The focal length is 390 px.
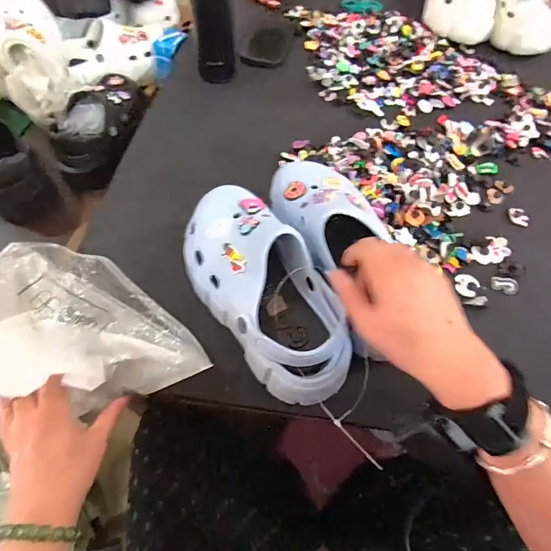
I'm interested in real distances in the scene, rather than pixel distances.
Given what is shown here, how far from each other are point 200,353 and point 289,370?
0.097 m

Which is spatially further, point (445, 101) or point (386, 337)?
point (445, 101)

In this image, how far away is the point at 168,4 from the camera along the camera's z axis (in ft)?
2.747

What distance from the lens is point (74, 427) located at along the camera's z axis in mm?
372

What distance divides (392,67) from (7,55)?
0.627 m

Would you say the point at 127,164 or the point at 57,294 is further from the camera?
the point at 127,164

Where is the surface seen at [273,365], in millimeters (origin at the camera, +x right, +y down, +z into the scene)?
(-1, 83, 363)

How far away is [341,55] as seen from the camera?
699 millimetres

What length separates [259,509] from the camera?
19.94 inches

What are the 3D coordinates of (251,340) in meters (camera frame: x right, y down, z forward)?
(-0.022, 0.060, 0.367)

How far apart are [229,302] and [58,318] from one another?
0.181m

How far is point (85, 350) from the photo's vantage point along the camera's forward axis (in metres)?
0.399

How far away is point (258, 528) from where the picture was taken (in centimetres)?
49.5

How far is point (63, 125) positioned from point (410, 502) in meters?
0.754

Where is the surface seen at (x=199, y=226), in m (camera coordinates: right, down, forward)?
(-0.084, -0.055, 0.431)

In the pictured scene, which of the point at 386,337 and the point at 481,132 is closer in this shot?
the point at 386,337

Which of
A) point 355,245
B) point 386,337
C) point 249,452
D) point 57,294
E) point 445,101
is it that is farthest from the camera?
point 445,101

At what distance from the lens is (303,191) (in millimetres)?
427

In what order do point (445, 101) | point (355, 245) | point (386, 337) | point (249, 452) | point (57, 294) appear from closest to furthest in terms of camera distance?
point (386, 337)
point (355, 245)
point (57, 294)
point (249, 452)
point (445, 101)

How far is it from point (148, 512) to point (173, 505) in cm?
3.1

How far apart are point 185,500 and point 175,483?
24 mm

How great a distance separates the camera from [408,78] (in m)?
0.654

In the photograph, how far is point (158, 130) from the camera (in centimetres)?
59.2
